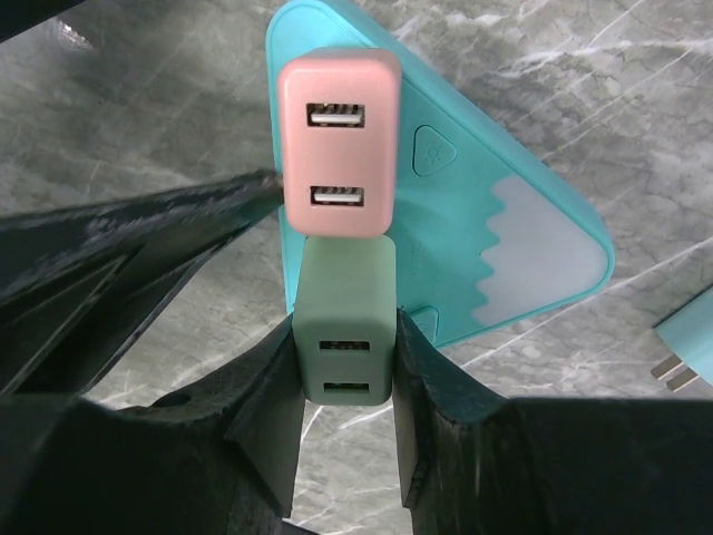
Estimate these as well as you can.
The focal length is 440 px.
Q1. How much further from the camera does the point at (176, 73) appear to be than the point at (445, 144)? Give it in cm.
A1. 3.4 cm farther.

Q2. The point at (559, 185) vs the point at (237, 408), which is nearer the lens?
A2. It looks like the point at (237, 408) is nearer.

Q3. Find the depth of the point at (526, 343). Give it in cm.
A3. Depth: 22.0 cm.

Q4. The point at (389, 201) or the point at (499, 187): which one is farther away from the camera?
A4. Probably the point at (499, 187).

